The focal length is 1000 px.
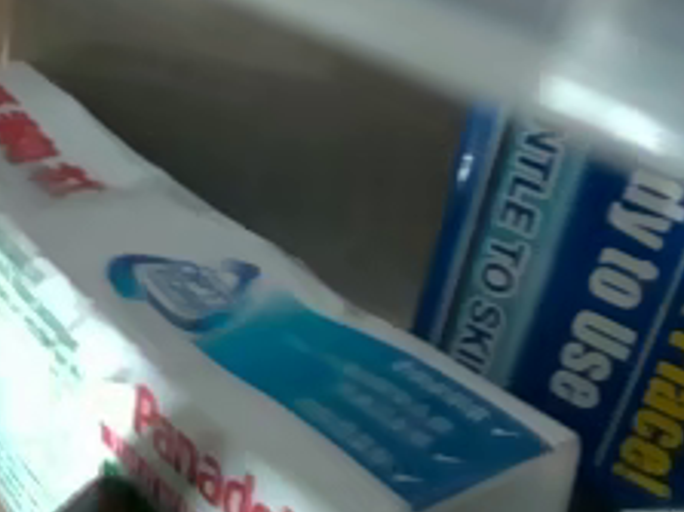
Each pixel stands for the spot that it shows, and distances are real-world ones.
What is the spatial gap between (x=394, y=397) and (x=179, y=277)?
0.091ft

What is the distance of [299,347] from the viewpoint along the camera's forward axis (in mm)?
87

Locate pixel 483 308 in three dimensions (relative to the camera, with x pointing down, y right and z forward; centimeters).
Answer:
(0.5, 1.3, 9.6)

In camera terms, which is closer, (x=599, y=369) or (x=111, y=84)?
(x=599, y=369)

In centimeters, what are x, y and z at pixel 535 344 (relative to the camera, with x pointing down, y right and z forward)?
(0.8, 1.8, 9.4)

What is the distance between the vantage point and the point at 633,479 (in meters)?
0.09

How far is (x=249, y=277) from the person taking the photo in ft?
0.32

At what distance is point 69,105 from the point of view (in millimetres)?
141

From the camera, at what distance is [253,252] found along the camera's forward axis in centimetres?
10.4

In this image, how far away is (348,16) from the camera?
5.11 inches

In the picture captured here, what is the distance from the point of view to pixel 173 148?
6.07 inches

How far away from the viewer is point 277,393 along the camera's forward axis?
0.08 meters

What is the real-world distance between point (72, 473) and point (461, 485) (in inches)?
1.80

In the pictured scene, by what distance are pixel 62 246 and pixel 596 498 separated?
0.186ft

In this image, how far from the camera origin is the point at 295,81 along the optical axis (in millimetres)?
138

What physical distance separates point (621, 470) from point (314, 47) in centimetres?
7.0

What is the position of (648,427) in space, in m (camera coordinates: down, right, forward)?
(0.015, 0.028, 0.092)

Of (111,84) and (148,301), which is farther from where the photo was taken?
(111,84)
